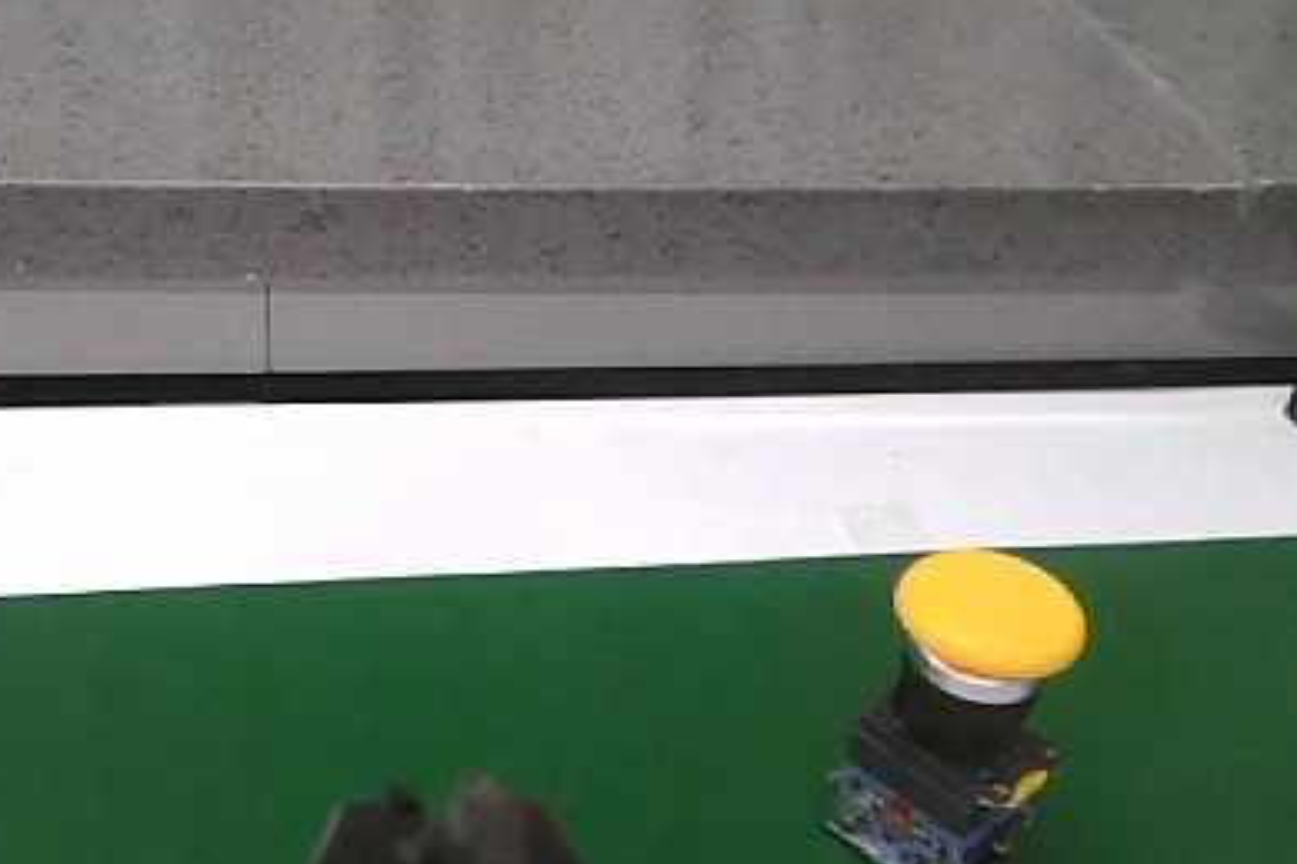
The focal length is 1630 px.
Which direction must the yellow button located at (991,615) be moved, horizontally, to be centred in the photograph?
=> left
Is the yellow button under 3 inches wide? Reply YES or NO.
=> YES
